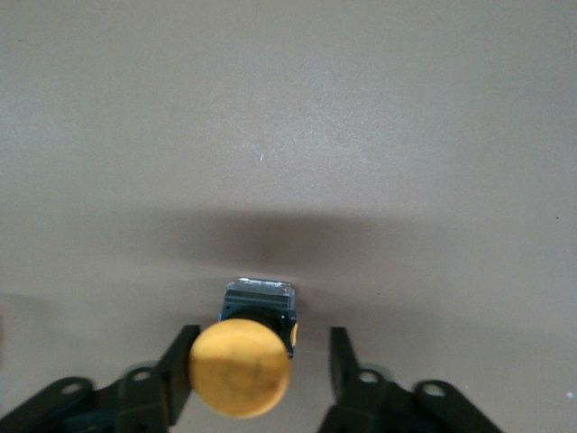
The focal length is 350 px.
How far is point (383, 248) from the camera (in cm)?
20.2
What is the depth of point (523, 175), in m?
0.20
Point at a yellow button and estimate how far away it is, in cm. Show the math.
Location: (239, 365)
Opposite edges: (189, 368), (289, 368)
Apparent span = 289 - 189 = 100 px
Real span: about 3.7 cm
Depth = focal length * real span / apparent span = 350 * 3.7 / 100 = 12.9 cm
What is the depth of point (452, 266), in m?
0.20
